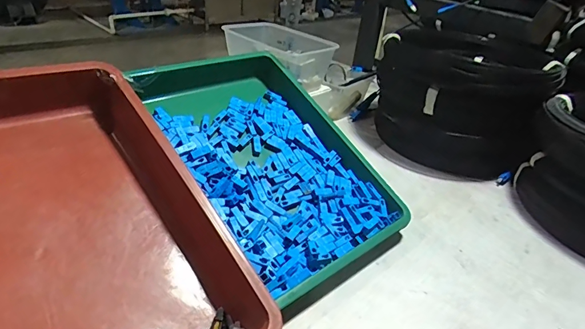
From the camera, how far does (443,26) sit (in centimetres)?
86.0

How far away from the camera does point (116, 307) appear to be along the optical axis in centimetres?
33.5

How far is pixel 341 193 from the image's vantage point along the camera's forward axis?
48.8 cm

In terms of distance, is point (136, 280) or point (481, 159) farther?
point (481, 159)

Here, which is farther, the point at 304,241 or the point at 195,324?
the point at 304,241

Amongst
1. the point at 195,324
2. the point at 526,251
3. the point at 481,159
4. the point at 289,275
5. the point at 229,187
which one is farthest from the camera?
the point at 481,159

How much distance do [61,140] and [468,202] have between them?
0.514 m

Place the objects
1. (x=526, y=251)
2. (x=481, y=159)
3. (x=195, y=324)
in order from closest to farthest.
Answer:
(x=195, y=324), (x=526, y=251), (x=481, y=159)

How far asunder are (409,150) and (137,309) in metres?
0.471

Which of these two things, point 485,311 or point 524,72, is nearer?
point 485,311

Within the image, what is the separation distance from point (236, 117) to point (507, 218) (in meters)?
0.386

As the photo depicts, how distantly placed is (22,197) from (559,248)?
1.939 feet

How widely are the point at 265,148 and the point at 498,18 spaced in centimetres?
53.4

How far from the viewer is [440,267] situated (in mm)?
455

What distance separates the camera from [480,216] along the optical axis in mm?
542

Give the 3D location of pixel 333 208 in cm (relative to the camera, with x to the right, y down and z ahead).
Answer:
(4.8, 5.2, 47.1)

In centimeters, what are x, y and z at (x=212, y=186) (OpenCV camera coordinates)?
(-8.6, 2.4, 43.3)

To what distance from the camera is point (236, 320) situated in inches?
14.23

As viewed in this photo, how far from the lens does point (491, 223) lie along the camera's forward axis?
530mm

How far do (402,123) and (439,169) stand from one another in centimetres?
9.5

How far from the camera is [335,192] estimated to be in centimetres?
48.7

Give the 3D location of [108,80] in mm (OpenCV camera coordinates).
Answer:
(-199, -91, 438)

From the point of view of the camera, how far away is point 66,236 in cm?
35.8
